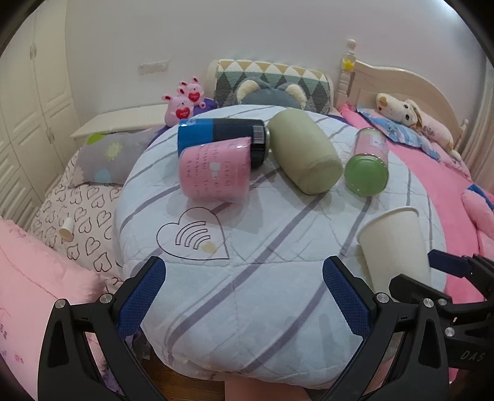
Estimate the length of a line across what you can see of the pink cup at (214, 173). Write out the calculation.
Actual span ≈ 5.4 cm
Endpoints: (214, 142), (214, 198)
Span in pixels = 198 - 142 = 56 px
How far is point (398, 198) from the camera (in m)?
0.231
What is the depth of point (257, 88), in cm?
82.5
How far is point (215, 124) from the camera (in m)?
0.211
